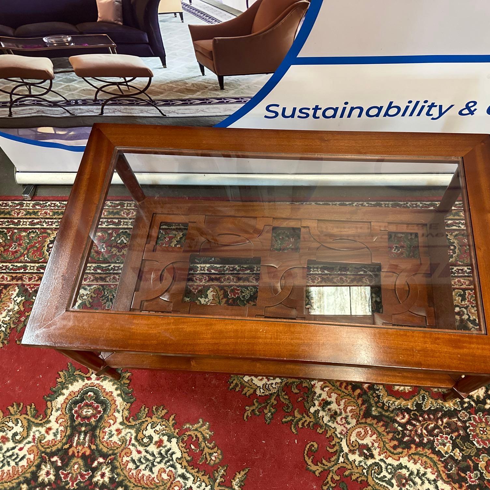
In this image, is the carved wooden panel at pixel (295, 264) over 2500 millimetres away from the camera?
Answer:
no
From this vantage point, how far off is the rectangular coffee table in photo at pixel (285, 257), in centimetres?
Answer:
123.5 centimetres
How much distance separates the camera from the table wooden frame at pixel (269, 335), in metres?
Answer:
0.985 metres
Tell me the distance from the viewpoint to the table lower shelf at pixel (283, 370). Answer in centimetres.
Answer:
125.7 centimetres
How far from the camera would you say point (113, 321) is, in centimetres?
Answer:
101.1 centimetres
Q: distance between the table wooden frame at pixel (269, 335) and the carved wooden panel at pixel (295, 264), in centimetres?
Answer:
28.0 centimetres
